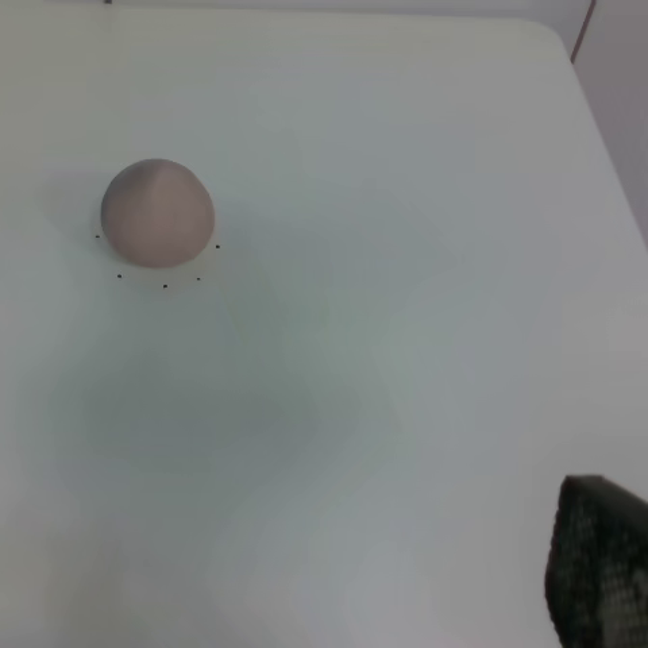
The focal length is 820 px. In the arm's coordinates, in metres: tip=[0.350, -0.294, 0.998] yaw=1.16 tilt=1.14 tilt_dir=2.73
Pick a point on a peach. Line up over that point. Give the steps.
Peach: at (157, 213)
Going straight down, the gripper lands: below the image
Error right in the image ≈ -0.025 m
Error up in the image ≈ 0.305 m
Image right, in the arm's axes = (cos(yaw), sin(yaw)) = (cos(1.16), sin(1.16)) = (0.399, 0.917)
Image up, in the arm's axes = (-sin(yaw), cos(yaw)) = (-0.917, 0.399)
Move = error right × image right + error up × image up = -0.025 × (0.399, 0.917) + 0.305 × (-0.917, 0.399) = (-0.290, 0.099) m
Target = tip + move = (0.350, -0.294) + (-0.290, 0.099) = (0.060, -0.195) m
Length of the move = √((-0.290)² + 0.099²) = 0.306 m
Lined up already (within 0.02 m)? 0.306 ≥ 0.02, so no
